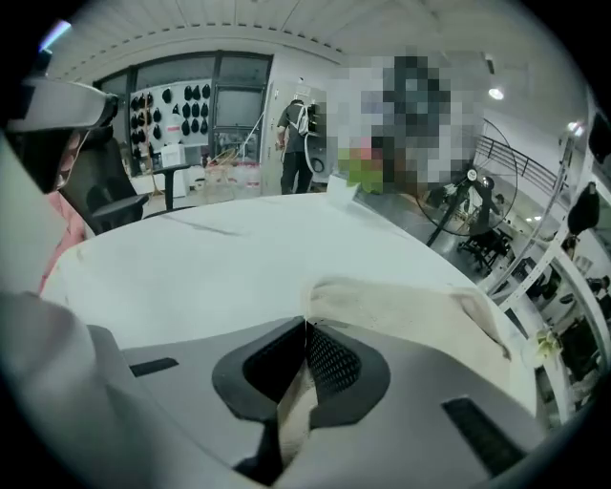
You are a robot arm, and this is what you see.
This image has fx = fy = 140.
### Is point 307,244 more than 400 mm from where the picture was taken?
No.

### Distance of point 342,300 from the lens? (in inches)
5.4 in.

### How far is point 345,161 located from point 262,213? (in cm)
20.7 cm.

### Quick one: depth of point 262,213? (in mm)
244 mm.

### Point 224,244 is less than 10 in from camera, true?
Yes.

